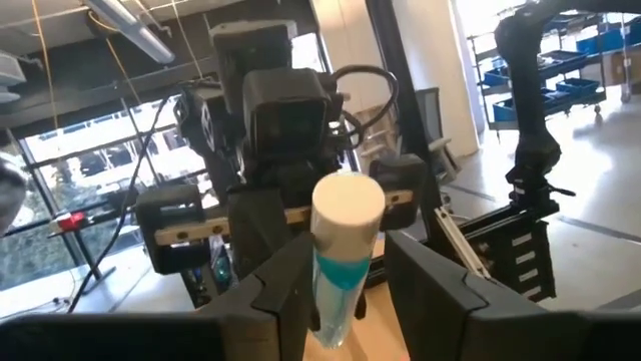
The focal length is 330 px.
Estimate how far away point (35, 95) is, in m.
3.876
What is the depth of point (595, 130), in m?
4.091
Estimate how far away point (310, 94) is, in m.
0.190
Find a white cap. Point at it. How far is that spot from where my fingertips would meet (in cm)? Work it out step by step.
Where the fingertips would meet: pixel (352, 240), depth: about 11.0 cm
White cap: pixel (348, 197), depth: about 10.0 cm
Ahead = object depth - fingertip depth = 10.0 - 11.0 = -1.0 cm
Right of the fingertips: about -0.2 cm
Down from the fingertips: about -1.5 cm
Straight-line distance = sqrt(ahead^2 + right^2 + down^2) = sqrt((-1.0)^2 + (-0.2)^2 + (-1.5)^2) = 1.8 cm
